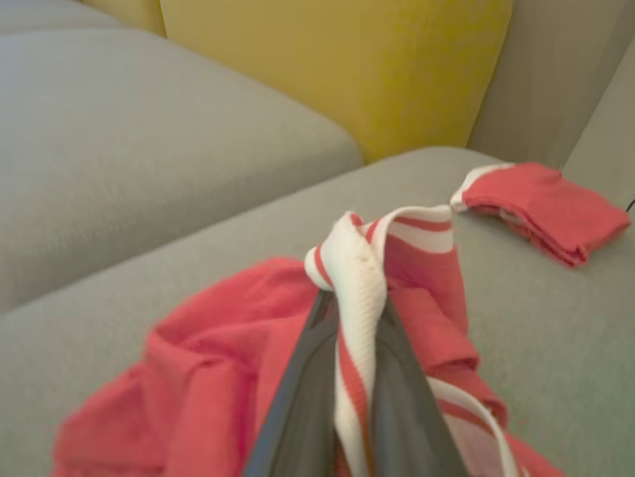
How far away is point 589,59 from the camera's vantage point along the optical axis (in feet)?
1.836

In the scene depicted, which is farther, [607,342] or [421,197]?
[421,197]

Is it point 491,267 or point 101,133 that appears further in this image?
point 101,133

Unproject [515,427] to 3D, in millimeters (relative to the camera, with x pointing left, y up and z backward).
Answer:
(-114, -109, -169)

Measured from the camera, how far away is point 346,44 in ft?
1.988

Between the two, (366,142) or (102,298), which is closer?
(102,298)

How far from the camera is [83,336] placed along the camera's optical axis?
0.217m

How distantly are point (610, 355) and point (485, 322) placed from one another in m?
0.097

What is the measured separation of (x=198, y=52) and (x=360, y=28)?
27.93 inches

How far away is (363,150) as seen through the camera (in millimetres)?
660

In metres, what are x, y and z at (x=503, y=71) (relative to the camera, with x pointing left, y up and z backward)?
(-0.406, 0.369, -0.677)

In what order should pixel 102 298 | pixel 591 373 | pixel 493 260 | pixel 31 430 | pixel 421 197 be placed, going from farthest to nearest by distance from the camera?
pixel 421 197 → pixel 493 260 → pixel 102 298 → pixel 591 373 → pixel 31 430

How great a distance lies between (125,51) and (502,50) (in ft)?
2.921

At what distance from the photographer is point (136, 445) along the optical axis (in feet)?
0.453

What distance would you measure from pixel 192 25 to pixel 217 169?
85.5 centimetres

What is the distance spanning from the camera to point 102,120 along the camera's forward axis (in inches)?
20.24

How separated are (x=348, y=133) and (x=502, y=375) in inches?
21.20

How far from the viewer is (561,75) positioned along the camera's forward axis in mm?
601

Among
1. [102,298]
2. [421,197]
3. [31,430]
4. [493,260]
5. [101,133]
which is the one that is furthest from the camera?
[101,133]

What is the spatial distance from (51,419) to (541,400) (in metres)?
0.279

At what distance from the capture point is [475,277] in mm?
262

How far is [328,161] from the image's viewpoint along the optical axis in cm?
56.0

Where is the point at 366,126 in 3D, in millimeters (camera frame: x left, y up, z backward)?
(-97, 220, -635)
